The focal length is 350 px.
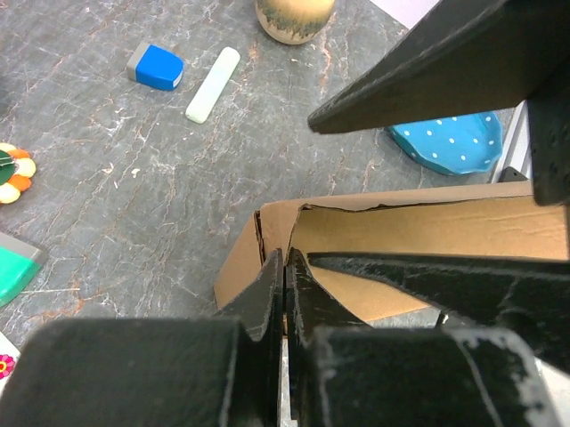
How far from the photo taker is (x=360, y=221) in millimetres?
171

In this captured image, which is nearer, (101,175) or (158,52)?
(101,175)

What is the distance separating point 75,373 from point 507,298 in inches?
2.96

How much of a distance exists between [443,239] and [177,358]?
0.183m

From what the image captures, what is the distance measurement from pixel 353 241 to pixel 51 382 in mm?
148

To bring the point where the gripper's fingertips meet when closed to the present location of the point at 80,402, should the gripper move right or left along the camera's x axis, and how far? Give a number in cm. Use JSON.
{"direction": "left", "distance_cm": 1.6}

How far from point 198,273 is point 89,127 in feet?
0.617

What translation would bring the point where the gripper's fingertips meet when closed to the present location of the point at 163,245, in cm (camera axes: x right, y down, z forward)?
(-11.8, 1.0, 17.8)

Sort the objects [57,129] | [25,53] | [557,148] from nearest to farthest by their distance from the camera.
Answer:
[557,148]
[57,129]
[25,53]

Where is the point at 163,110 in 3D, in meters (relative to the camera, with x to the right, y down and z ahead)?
(-0.141, -0.115, 0.386)

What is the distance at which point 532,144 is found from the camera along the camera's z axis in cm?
12.3

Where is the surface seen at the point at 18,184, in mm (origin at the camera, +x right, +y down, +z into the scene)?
(-236, -26, 299)

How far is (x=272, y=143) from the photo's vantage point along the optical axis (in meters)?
0.411

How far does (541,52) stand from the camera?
3.60 inches

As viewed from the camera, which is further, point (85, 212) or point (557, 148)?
point (85, 212)

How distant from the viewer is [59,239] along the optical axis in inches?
11.92

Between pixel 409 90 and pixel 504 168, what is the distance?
1.617 ft

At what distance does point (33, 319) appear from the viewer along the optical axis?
0.900 ft

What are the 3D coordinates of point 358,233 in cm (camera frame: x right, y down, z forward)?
(3.3, 0.9, 17.1)

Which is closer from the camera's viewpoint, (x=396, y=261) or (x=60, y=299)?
(x=396, y=261)

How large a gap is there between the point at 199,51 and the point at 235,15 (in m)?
0.092

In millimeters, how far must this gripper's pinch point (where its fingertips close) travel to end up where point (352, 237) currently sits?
38

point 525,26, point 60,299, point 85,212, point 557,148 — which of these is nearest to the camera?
point 525,26

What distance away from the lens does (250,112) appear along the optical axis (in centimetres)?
42.1

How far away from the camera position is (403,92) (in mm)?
110

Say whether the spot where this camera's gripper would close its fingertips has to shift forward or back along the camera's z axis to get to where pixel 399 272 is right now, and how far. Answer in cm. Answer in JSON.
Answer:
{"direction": "back", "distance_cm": 5.3}

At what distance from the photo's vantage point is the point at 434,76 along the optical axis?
0.329 feet
